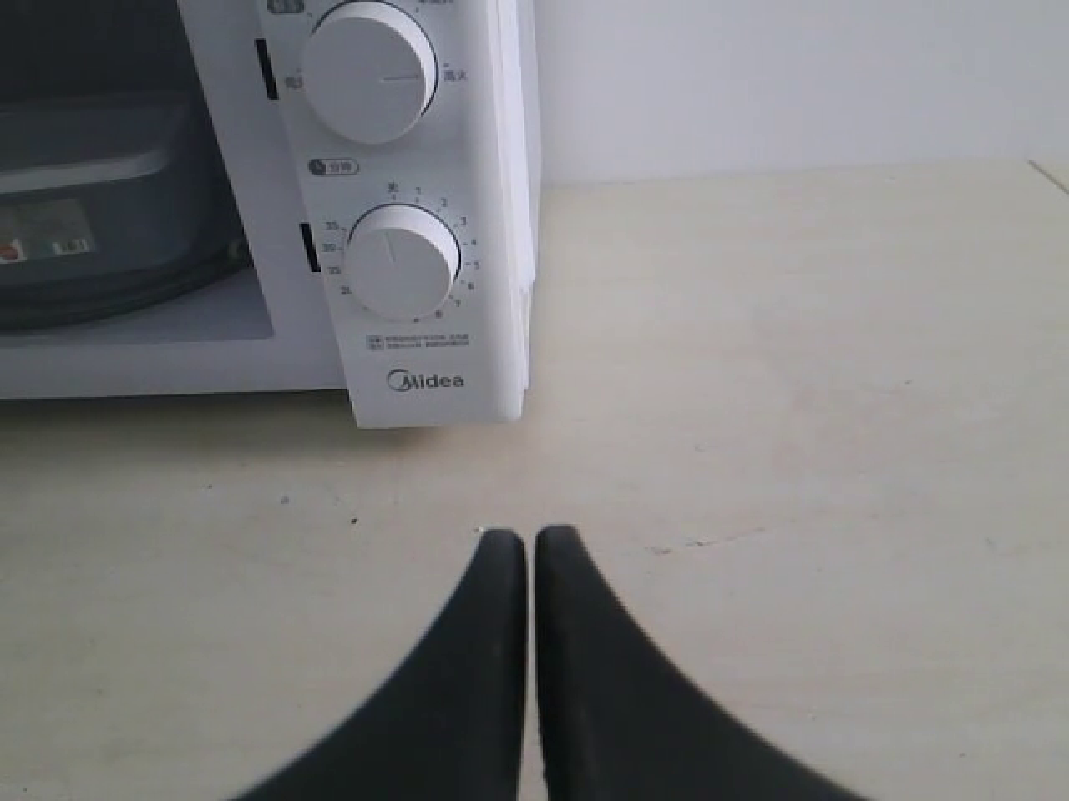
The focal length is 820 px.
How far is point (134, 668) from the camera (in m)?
0.31
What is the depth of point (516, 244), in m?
0.37
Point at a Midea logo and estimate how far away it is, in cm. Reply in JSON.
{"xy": [403, 382], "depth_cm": 37.7}
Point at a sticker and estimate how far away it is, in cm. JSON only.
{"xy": [54, 229], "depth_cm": 42.8}
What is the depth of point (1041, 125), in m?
0.62
